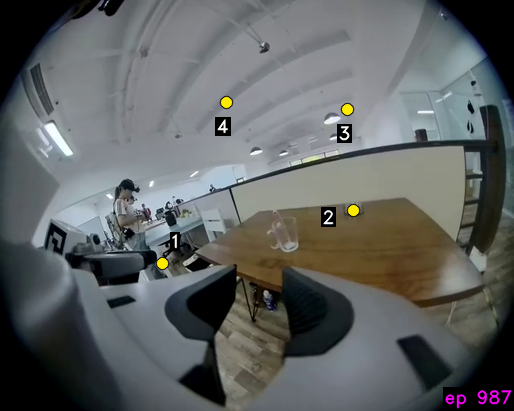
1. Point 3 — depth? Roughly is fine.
around 11 feet
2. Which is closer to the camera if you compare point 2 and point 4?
point 2
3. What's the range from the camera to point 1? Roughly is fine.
around 3 feet
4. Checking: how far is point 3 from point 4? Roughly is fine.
around 15 feet
